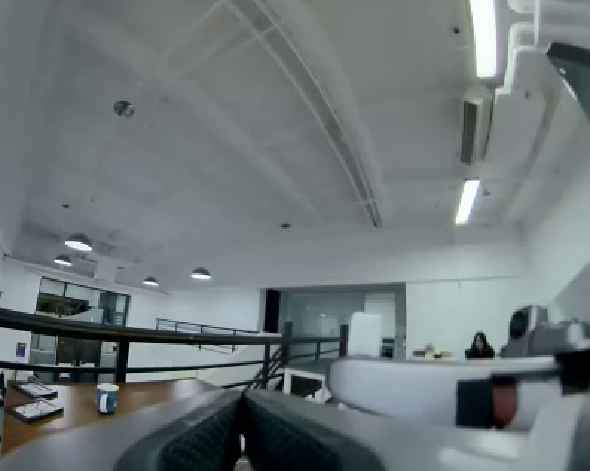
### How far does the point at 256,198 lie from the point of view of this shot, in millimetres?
About 4296 mm from the camera.

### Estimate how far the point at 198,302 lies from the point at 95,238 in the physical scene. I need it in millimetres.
I'd say 3515 mm.

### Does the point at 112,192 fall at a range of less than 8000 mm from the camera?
yes

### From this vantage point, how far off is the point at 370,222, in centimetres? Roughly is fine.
That's 496 cm.

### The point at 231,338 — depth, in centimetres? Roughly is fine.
Depth: 152 cm.

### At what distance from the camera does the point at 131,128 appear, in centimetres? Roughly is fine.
Depth: 244 cm.

